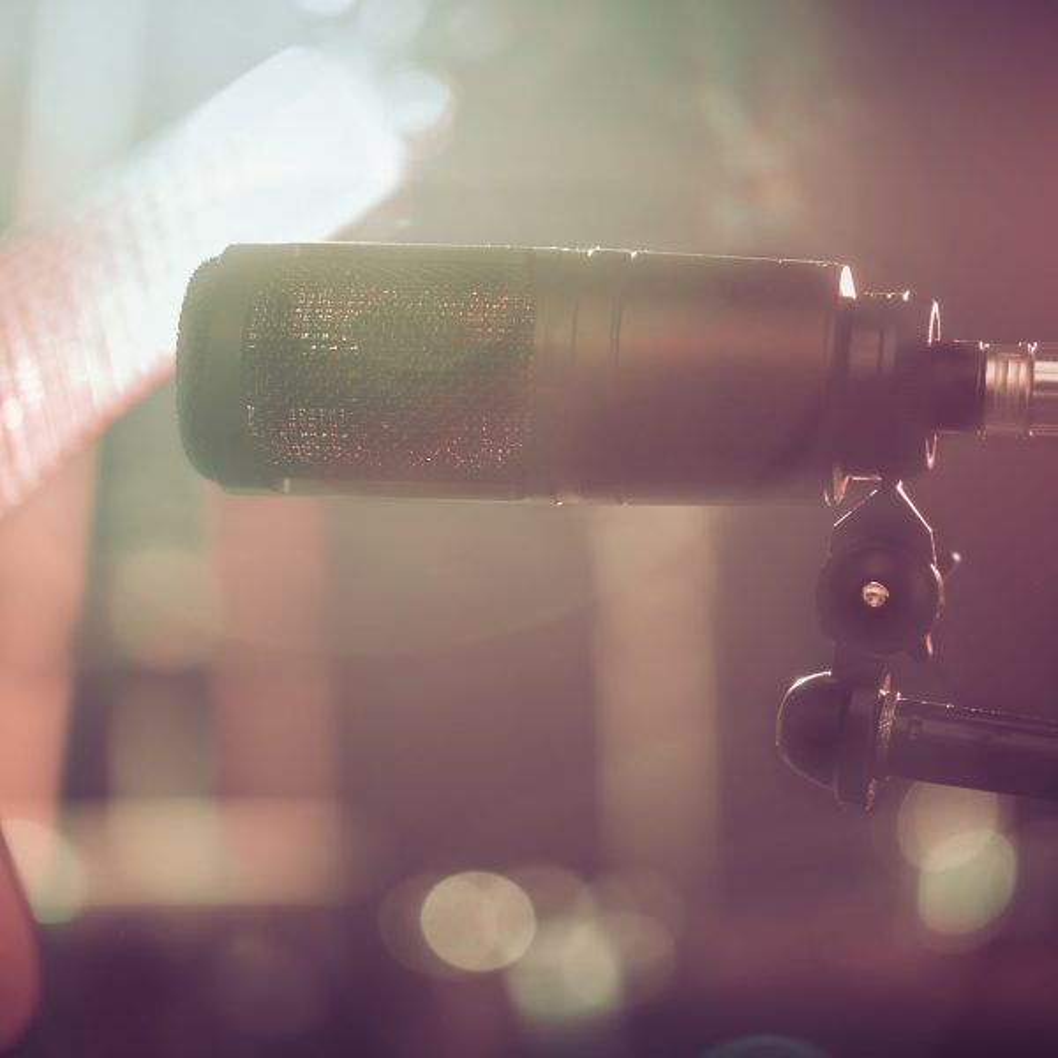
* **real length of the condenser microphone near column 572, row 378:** 7.2 inches
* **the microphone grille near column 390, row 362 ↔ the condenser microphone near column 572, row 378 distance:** 1.6 inches
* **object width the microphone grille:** 1.9 inches
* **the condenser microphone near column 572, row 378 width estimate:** 2.1 inches
